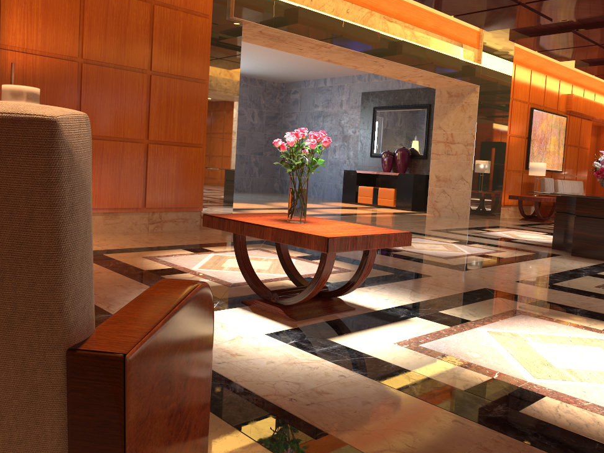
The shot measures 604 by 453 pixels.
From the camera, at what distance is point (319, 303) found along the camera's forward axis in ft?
11.4

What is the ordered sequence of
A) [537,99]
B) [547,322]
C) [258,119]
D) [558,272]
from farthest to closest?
1. [258,119]
2. [537,99]
3. [558,272]
4. [547,322]

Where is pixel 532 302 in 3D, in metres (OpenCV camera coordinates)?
(1.69, 0.55, 4.07)

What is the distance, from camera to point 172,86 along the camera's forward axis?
6513mm

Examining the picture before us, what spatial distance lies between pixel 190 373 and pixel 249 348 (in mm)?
1444

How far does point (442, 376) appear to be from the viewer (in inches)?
97.3

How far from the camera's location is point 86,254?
3.01 ft

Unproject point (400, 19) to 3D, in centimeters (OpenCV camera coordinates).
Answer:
(168, -354, 929)

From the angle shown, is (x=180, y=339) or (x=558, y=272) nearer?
(x=180, y=339)

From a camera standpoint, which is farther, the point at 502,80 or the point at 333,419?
the point at 502,80

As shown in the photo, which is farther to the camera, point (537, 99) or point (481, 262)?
point (537, 99)

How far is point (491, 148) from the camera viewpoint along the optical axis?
1170 cm

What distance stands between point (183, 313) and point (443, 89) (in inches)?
452

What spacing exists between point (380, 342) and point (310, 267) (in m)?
2.06

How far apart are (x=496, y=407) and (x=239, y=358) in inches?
43.5

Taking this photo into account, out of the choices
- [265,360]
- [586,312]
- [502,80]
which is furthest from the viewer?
[502,80]

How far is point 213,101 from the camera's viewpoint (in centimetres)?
697

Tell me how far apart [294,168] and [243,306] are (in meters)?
0.91

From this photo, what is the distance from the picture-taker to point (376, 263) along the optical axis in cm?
533

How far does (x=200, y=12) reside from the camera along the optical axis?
21.8ft

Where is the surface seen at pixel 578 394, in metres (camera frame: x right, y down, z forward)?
(1.16, 0.71, 2.37)

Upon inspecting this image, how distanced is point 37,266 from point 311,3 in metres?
7.80

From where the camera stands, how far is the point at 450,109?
1162 cm
